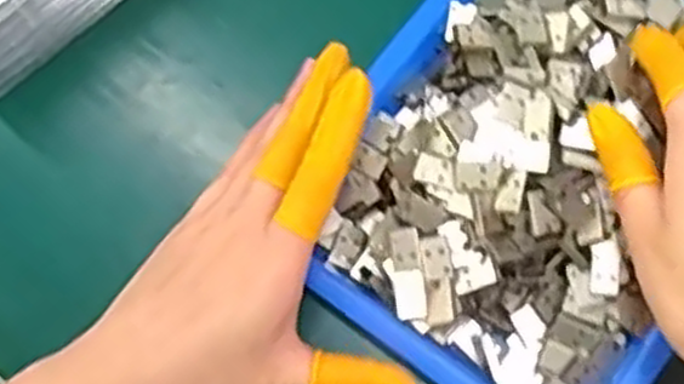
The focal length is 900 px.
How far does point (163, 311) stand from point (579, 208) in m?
0.17

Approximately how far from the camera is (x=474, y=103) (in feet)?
1.26

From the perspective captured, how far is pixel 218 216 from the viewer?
0.38 meters

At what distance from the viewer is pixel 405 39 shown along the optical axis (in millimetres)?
403

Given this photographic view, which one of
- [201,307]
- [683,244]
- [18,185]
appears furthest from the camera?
[18,185]

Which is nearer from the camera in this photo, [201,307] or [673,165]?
[673,165]

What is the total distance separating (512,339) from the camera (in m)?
0.38

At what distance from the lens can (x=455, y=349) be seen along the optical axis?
38.2cm

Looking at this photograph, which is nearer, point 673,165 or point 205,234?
point 673,165

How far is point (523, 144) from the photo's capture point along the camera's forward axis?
0.37m

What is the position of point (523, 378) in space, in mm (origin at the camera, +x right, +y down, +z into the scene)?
(76, 78, 375)

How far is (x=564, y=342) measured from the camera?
36.9 centimetres

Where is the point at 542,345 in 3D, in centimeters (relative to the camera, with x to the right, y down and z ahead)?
(8.4, 6.5, 37.4)

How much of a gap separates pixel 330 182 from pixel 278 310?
5.3 centimetres

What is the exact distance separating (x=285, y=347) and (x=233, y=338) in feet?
0.08

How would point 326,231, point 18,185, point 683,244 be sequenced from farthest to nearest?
point 18,185 > point 326,231 > point 683,244

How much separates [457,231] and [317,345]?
0.07 metres

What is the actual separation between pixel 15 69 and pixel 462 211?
221 mm

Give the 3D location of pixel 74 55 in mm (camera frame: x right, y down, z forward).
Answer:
(-128, -67, 454)

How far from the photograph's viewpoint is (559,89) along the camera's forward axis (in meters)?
0.38

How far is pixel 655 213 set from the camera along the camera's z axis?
0.31 m

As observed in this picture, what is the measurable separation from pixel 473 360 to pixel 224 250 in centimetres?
11.4
